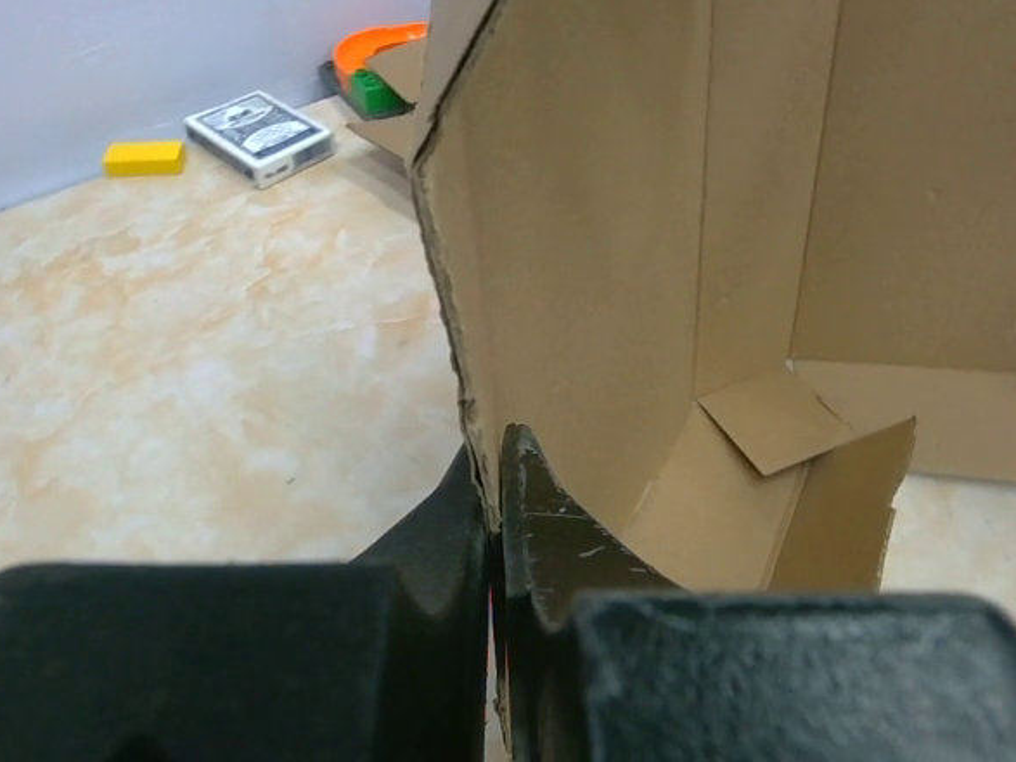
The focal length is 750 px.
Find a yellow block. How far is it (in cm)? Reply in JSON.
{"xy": [135, 156], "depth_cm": 51.3}
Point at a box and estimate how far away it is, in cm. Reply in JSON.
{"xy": [817, 163], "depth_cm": 32.3}
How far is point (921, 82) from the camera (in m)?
0.297
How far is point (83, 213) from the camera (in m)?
0.485
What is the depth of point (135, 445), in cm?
35.7
